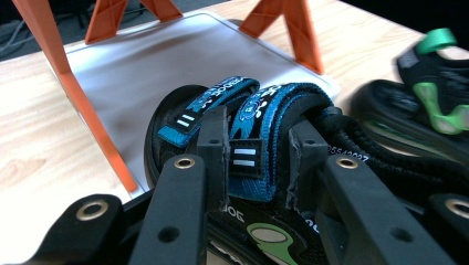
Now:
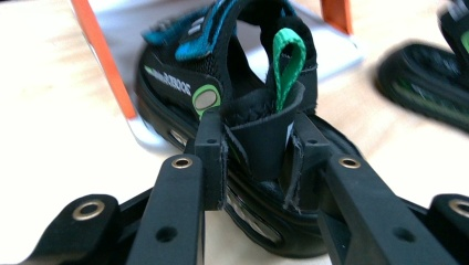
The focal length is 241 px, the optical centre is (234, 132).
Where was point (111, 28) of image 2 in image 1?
[94, 90]
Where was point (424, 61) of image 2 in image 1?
[386, 97]
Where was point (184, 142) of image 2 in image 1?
hidden
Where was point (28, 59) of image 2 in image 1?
[14, 132]
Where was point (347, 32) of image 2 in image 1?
[318, 72]
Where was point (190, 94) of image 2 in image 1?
hidden
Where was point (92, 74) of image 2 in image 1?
[83, 141]
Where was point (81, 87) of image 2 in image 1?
[75, 158]
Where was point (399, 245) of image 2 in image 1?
on the gripper
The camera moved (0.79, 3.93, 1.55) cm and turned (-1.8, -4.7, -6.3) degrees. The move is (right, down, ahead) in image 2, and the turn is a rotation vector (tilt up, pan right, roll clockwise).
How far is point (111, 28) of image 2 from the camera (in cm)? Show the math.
Same point in image 1: (94, 90)
Lens distortion: small
Without the rotation = (94, 90) rotated by (1.8, 4.7, 6.3) degrees = (124, 71)
Shift in y = 71 - 28 = 43 px
Pixels from centre = 71 - 132 = -61 px
Depth = (focal length × move down - pixels from centre × move ahead) / shift = (241 × 3.93 - (-61) × 1.55) / 43 = (947.13 - (-94.55)) / 43 = 1041.68 / 43 = 24.2 cm
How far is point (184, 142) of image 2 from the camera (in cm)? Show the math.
Same point in image 1: hidden, so can't triangulate
Depth ≈ 13.2 cm
